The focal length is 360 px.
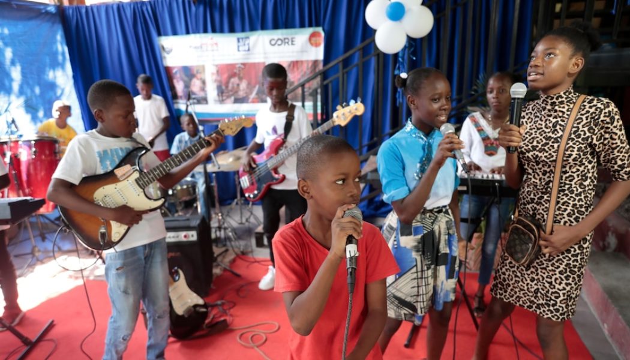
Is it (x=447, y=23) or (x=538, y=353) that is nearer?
(x=538, y=353)

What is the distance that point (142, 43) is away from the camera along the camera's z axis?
6.10 metres

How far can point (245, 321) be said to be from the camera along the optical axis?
286cm

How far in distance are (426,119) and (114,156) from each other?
1.62 meters

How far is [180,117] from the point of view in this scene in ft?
20.6

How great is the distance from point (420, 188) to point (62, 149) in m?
4.82

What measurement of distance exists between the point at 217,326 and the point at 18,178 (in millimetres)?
2916

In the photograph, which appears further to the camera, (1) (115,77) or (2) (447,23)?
(1) (115,77)

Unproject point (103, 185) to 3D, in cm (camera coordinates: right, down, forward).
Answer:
(-113, 3, 191)

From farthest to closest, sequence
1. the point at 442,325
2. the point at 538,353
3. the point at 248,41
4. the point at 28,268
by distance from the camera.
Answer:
the point at 248,41, the point at 28,268, the point at 538,353, the point at 442,325

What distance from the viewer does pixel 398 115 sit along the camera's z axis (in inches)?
207

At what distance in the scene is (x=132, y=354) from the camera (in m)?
2.50

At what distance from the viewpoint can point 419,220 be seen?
172 cm

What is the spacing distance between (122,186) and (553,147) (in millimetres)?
2141

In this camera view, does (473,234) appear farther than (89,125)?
No

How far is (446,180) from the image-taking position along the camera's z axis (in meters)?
1.69

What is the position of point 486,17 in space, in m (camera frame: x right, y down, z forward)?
(2.20, -2.07, 4.56)

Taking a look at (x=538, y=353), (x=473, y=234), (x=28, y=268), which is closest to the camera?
(x=538, y=353)

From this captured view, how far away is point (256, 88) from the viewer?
231 inches

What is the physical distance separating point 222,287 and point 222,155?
1.70 meters

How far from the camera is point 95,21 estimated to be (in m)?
6.16

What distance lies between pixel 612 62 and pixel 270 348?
13.1ft

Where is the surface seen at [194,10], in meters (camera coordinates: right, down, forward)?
(-1.95, -2.75, 5.78)
